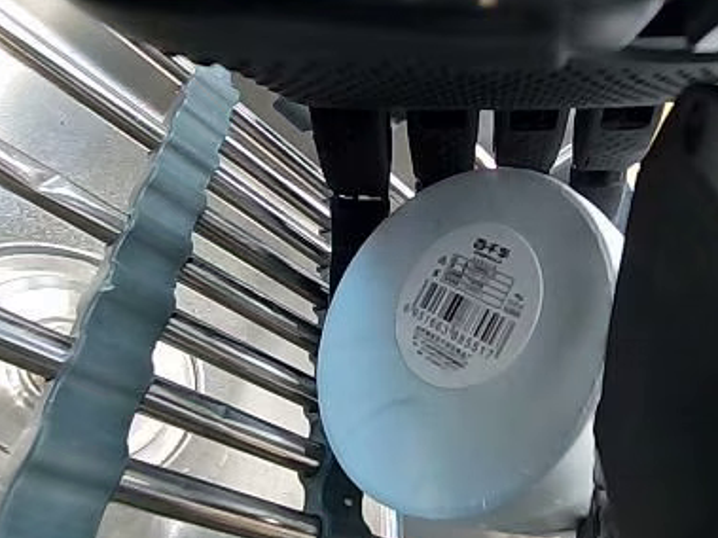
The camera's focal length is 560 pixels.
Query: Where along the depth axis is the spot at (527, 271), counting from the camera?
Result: 9.1cm
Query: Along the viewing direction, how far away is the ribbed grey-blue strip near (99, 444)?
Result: 9.7cm
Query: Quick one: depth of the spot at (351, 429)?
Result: 10.1cm
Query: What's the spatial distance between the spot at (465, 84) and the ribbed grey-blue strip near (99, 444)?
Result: 7.8cm
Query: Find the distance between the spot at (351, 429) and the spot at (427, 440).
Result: 1.6cm
